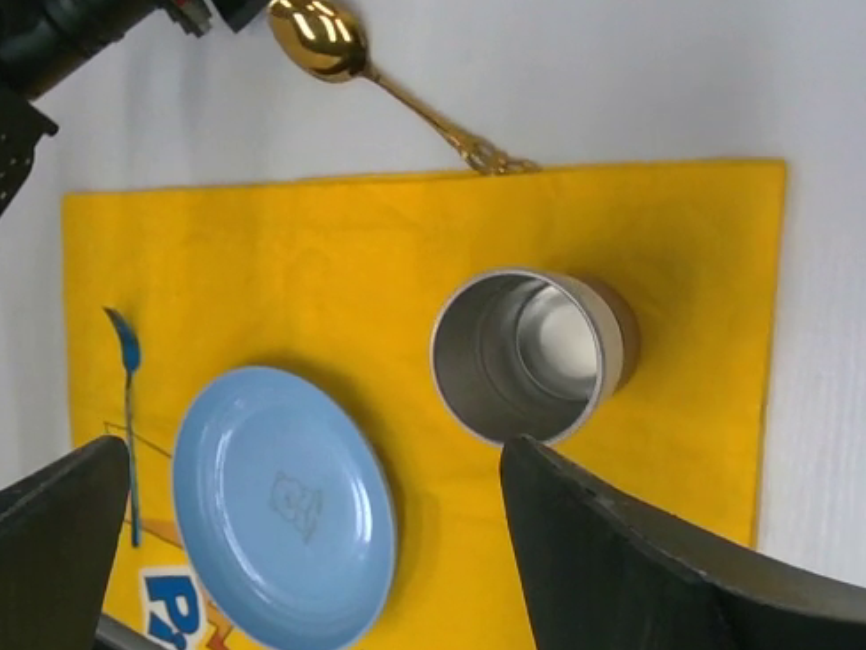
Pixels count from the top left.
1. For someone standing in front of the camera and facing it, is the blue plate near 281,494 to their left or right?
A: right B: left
A
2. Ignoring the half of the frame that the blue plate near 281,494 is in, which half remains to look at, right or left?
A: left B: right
B
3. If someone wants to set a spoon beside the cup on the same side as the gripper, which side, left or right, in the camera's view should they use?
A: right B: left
B
